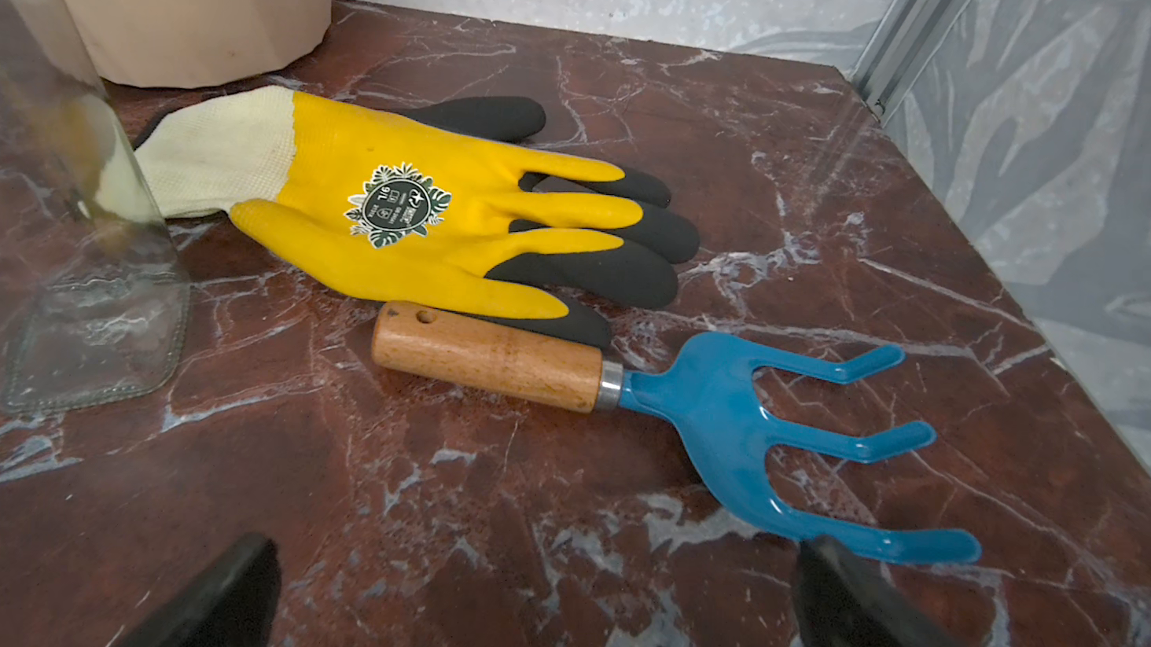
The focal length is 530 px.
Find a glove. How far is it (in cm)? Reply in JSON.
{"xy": [396, 206], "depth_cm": 22.8}
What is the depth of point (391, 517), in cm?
16.5
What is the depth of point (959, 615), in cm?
16.9
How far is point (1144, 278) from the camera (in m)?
0.280
